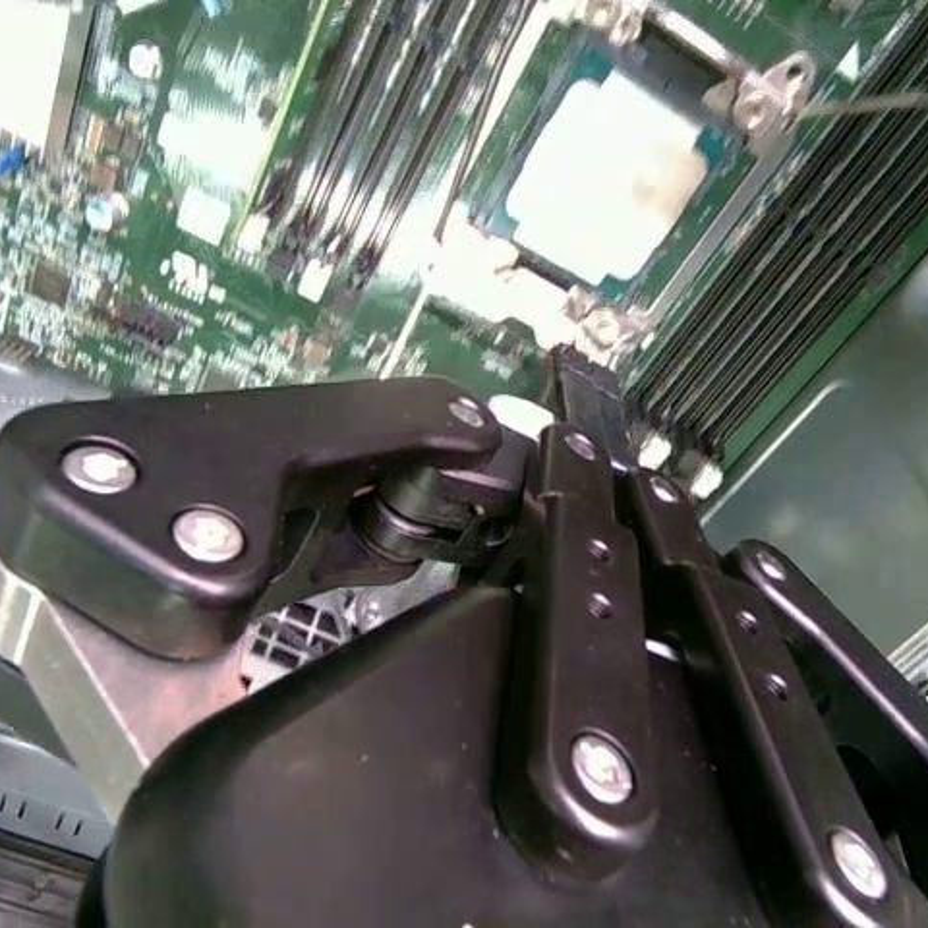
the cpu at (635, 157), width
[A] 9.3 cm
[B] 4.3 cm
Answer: B
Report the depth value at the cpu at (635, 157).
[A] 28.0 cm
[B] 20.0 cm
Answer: B
